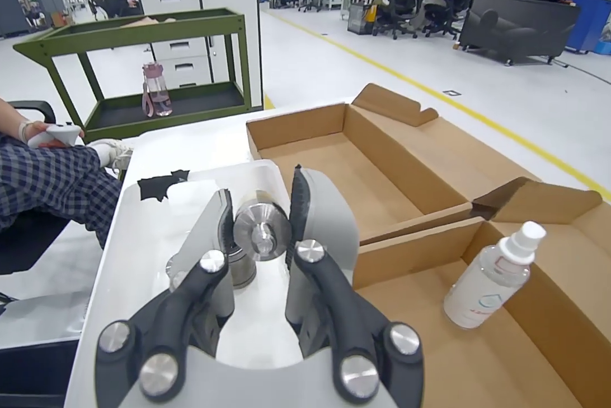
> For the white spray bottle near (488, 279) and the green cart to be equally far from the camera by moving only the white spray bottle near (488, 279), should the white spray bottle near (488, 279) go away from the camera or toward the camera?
Away from the camera.
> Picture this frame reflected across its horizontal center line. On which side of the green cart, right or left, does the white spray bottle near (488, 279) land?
Right.
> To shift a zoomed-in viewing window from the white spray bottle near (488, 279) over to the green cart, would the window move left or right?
Left.
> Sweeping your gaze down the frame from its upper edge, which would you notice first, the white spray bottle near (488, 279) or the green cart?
The green cart.
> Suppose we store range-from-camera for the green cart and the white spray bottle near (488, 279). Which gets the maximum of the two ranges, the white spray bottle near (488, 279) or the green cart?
The green cart.
